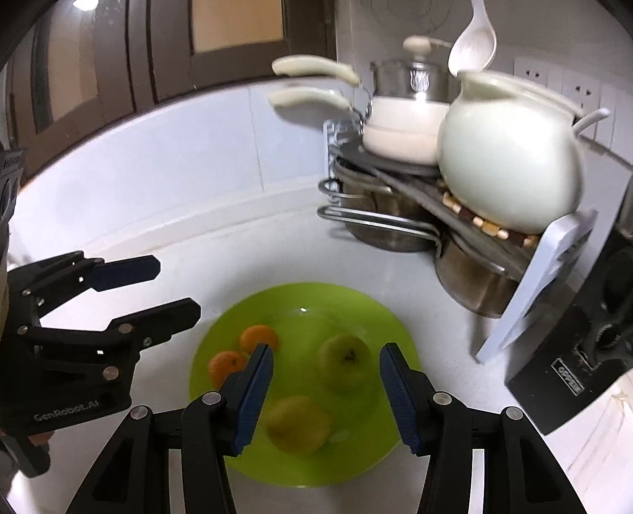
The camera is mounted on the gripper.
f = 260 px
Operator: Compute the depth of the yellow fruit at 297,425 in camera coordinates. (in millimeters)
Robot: 150mm.
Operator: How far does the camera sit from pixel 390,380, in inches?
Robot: 3.5in.
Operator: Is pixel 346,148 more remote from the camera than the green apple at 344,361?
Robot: Yes.
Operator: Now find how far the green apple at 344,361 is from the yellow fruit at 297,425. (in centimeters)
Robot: 6.3cm.
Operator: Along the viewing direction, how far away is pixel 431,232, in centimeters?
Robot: 30.7cm.
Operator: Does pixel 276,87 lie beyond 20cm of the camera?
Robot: Yes.
